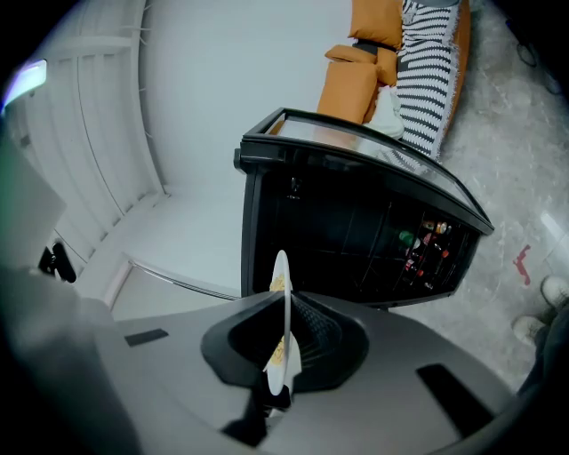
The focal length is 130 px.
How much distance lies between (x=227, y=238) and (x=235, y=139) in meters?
0.914

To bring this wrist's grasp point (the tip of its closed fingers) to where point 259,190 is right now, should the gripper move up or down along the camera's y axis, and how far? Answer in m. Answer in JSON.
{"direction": "up", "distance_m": 0.121}

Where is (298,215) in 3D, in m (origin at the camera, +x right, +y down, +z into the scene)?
(0.052, -0.045, 0.578)

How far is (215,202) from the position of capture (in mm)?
1461

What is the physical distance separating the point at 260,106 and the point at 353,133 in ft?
3.096

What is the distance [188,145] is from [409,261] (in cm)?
201.0

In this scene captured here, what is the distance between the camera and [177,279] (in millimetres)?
912

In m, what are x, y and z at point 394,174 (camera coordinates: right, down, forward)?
(0.186, -0.088, 0.187)

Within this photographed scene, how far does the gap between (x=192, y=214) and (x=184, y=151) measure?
70.2cm

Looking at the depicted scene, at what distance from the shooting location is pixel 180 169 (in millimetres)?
1282

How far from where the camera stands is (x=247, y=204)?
0.846 ft

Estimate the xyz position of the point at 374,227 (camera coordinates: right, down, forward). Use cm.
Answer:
(41.9, 0.9, 57.2)

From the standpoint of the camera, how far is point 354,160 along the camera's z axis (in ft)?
0.601

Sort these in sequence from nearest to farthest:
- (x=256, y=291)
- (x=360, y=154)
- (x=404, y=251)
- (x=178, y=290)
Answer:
1. (x=360, y=154)
2. (x=256, y=291)
3. (x=404, y=251)
4. (x=178, y=290)

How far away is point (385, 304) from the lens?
13.28 inches

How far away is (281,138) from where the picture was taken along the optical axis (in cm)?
17.9

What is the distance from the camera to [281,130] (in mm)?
273

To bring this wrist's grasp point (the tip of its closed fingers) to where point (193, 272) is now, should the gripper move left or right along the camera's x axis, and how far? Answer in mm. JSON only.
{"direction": "left", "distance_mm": 686}

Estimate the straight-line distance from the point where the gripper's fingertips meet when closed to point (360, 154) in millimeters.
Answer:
217

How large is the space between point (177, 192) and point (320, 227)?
1.876 m

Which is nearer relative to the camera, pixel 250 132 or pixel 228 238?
pixel 250 132

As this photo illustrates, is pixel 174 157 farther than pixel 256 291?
Yes

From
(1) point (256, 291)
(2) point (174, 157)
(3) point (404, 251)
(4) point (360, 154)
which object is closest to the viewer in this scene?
(4) point (360, 154)

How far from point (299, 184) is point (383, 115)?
80.2cm

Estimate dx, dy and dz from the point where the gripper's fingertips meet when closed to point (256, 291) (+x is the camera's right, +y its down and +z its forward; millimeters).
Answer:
(-70, 119, 220)

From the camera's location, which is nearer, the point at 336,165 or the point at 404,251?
the point at 336,165

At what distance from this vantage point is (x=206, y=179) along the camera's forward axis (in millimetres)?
1362
